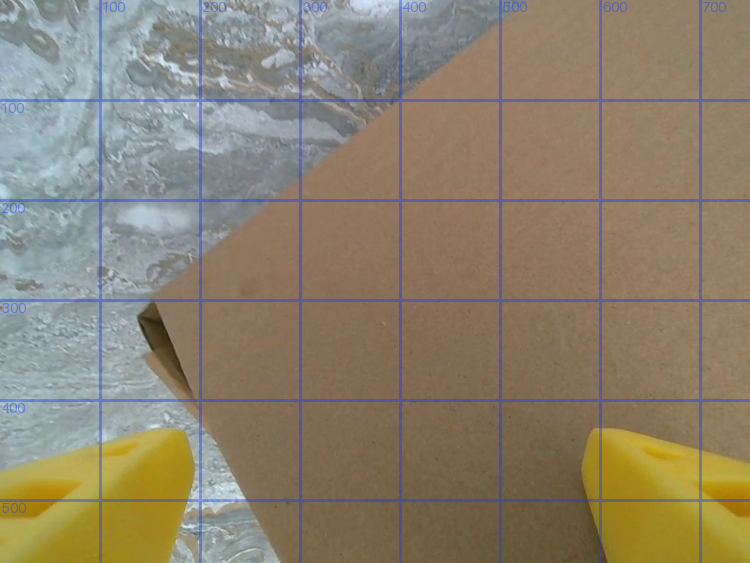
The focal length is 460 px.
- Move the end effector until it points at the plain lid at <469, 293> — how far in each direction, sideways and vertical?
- right by 2.4 centimeters, then up by 1.0 centimeters
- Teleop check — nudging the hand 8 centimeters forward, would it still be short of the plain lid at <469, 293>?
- no
